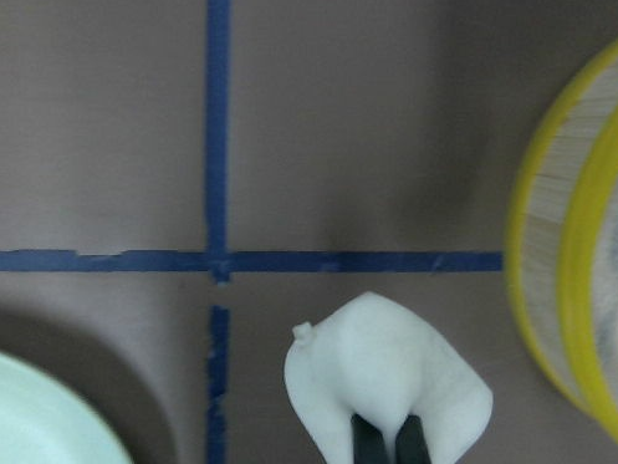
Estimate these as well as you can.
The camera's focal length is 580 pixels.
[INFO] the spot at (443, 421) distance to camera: 15.0 centimeters
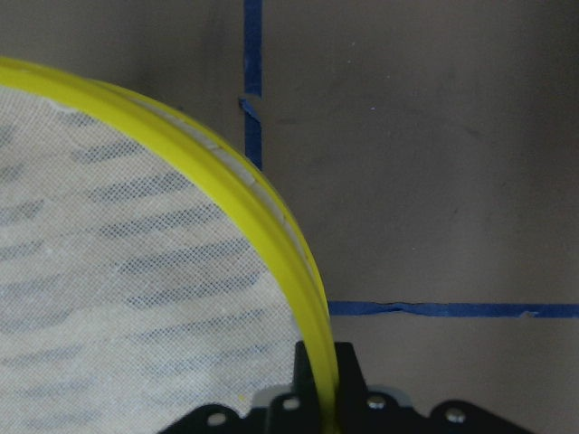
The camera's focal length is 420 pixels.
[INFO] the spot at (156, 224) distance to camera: 14.6 centimeters
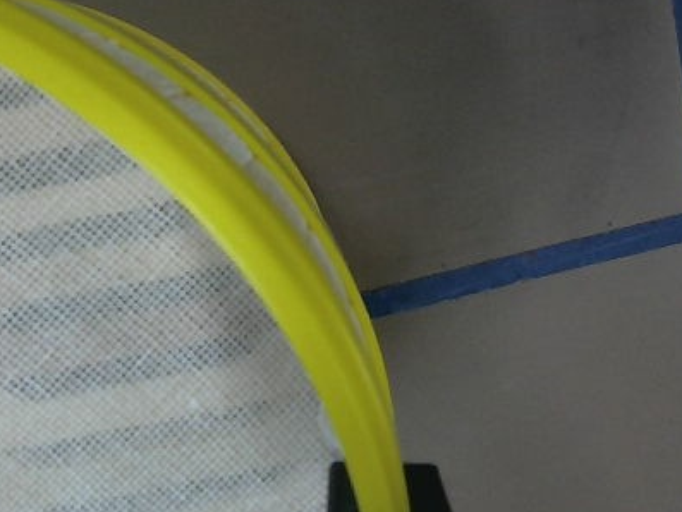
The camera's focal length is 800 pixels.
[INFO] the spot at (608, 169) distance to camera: 26.5 centimeters
